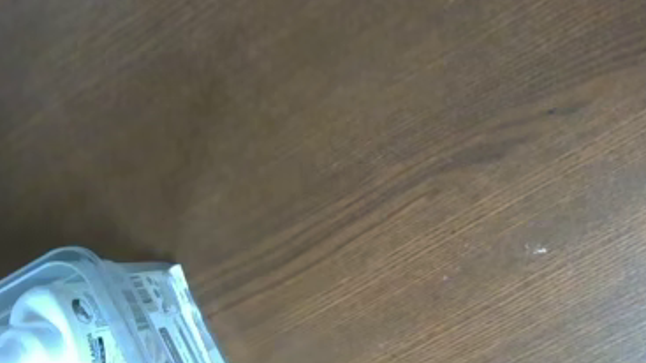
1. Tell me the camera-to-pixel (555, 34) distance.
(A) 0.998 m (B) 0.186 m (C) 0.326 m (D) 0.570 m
C
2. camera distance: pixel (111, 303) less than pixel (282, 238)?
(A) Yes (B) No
A
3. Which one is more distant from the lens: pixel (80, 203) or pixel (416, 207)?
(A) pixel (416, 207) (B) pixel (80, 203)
B
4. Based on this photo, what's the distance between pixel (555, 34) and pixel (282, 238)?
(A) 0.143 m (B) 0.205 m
B
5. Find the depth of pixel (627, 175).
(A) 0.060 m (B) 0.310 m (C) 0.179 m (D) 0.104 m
B
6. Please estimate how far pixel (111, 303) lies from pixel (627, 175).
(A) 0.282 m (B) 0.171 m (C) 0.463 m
A
